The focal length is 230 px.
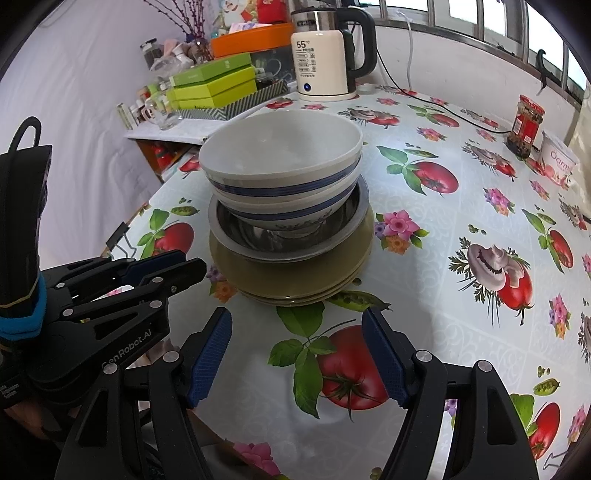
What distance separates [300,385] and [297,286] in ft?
0.251

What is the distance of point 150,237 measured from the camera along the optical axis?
0.268 m

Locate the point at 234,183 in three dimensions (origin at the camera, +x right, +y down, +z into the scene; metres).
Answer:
(-0.032, -0.035, 0.112)

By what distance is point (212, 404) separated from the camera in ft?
0.480

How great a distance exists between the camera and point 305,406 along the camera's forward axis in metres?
0.140

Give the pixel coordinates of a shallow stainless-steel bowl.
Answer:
[236,236]

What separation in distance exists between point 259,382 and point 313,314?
2.81 inches

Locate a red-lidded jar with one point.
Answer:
(526, 126)

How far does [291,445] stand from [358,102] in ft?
1.910

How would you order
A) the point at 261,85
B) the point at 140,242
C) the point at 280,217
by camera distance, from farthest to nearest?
the point at 261,85
the point at 140,242
the point at 280,217

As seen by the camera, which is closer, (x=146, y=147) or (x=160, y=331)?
(x=160, y=331)

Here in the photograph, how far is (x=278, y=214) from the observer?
0.129 m

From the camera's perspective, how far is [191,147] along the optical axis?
2.910 ft

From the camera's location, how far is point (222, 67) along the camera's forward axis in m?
0.393

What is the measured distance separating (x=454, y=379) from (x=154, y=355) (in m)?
0.234

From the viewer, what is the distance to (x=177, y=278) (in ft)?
0.441

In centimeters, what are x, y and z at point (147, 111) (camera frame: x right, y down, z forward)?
(-65.9, -62.0, 70.7)

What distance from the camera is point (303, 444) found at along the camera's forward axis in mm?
121

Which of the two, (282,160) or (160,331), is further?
(282,160)
